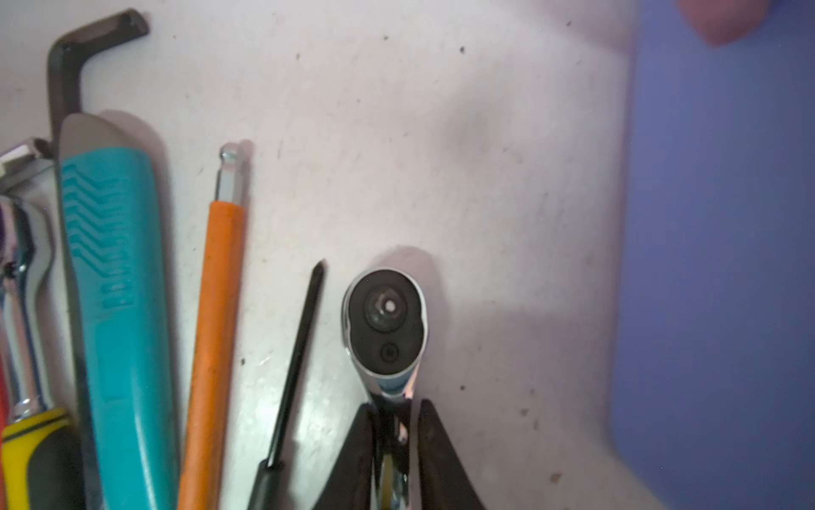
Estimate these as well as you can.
Tell me the sideways offset of the thin black screwdriver near <296, 353> relative to the end effector. Answer in cm.
Answer: 3.2 cm left
Say how far the tool tip is from the ratchet wrench near <385, 321>. Answer in cm.
Answer: 3.3 cm
how much sideways and how much vertical for the gripper to target the orange hex key near <215, 330>
Answer in cm.
Answer: 6.0 cm left, 2.1 cm up
In the wrist camera image, what side-to-side and up-down translation aligns the tool tip with the teal utility knife near <119, 287> in cm?
Answer: 9.4 cm left, 3.2 cm up
